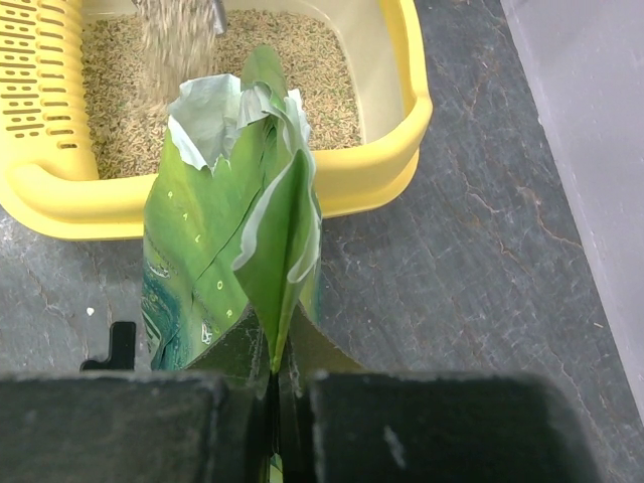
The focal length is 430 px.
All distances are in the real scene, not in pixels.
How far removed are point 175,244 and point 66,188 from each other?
14.1 centimetres

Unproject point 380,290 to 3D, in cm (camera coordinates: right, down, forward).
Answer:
(6.0, 5.1, 46.1)

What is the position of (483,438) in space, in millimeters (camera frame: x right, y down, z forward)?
(12, 14, 32)

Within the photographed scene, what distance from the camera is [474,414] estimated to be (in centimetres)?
3.3

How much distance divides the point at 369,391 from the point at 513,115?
60.0cm

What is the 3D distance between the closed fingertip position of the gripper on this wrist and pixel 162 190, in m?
0.097

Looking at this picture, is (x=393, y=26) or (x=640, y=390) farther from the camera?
(x=640, y=390)

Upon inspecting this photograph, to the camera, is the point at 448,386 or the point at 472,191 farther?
the point at 472,191

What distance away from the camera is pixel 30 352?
35.2 cm

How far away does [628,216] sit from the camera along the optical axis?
0.512 m

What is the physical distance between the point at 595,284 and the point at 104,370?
54.8 cm

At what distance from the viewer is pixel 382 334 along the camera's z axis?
0.452 m

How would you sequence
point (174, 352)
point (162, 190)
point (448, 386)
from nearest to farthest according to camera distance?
1. point (448, 386)
2. point (162, 190)
3. point (174, 352)

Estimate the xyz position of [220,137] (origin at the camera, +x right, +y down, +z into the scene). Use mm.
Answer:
(-47, -48, 197)

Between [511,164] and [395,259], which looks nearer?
[395,259]

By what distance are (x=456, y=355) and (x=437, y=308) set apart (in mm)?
53

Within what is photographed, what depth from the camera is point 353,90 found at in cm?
48.4

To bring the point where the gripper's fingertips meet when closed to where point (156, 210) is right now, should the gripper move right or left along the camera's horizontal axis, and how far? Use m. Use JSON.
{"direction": "left", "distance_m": 0.069}

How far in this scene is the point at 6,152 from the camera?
294 mm

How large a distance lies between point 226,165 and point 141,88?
299 mm

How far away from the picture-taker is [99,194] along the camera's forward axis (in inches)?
11.61

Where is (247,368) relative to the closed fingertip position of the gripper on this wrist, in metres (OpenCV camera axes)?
(0.002, 0.006, -0.069)

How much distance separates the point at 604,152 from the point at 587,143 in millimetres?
23

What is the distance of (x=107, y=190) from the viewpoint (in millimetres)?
296

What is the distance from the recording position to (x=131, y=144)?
395mm

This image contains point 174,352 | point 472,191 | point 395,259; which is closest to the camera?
point 174,352

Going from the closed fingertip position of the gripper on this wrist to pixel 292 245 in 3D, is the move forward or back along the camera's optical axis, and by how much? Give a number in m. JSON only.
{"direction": "back", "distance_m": 0.045}
